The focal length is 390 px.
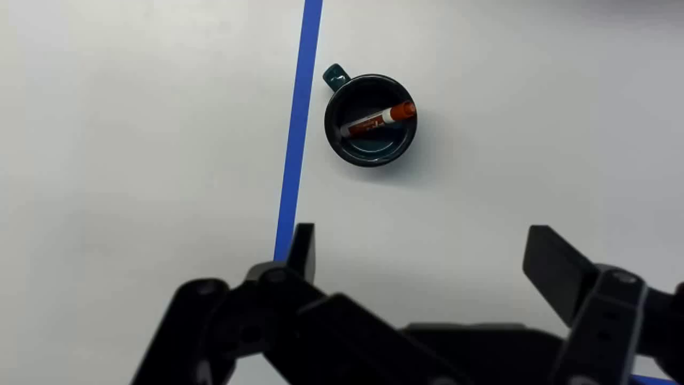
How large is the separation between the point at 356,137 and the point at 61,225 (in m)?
0.47

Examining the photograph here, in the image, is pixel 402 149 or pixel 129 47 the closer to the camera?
pixel 402 149

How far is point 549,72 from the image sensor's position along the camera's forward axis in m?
0.51

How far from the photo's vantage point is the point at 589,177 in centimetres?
51.9

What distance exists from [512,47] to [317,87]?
0.846 feet

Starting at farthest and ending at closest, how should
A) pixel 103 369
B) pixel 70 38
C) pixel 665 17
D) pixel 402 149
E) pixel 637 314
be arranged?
1. pixel 103 369
2. pixel 70 38
3. pixel 665 17
4. pixel 402 149
5. pixel 637 314

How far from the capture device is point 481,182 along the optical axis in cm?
53.2

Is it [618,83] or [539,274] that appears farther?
[618,83]

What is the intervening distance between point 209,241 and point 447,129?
37.4 centimetres

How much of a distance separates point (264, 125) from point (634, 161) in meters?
0.49

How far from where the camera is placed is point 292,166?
21.72 inches

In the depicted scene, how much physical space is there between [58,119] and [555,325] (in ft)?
2.52

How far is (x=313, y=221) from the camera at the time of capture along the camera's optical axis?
0.56m

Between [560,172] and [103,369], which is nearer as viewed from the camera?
[560,172]

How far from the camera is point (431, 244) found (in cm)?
54.9

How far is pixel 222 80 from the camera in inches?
21.36

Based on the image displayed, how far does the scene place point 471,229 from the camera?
541mm

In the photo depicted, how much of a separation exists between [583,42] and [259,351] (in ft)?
1.82

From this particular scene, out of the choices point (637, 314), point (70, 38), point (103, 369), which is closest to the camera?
point (637, 314)

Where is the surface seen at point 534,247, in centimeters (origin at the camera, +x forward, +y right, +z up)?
(15.3, 7.4, -2.1)

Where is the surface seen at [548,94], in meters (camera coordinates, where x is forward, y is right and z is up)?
(0.509, 0.263, 0.130)

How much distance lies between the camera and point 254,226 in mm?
568

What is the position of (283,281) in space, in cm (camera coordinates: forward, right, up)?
(11.3, -1.8, -2.5)
